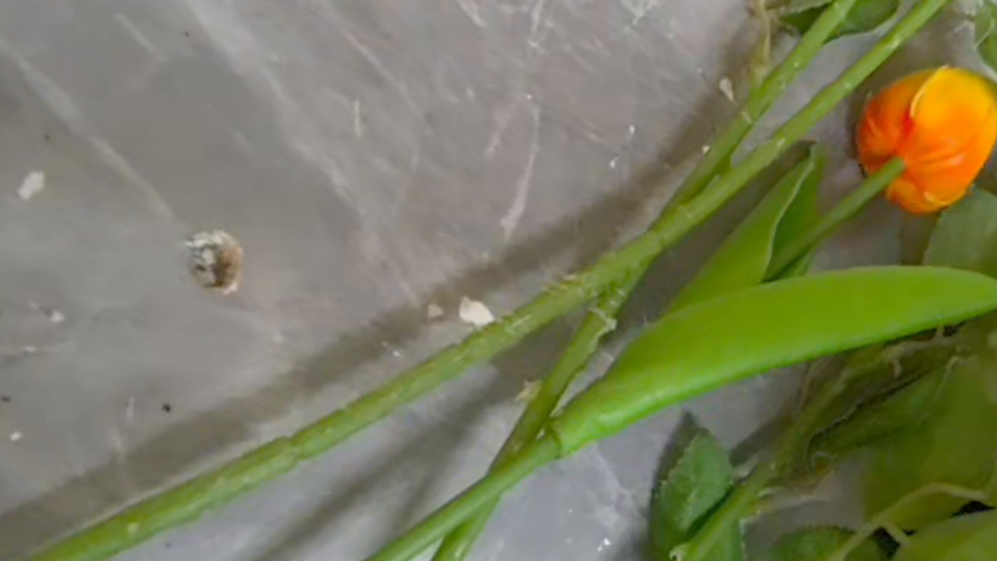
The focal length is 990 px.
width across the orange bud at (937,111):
3.5 cm
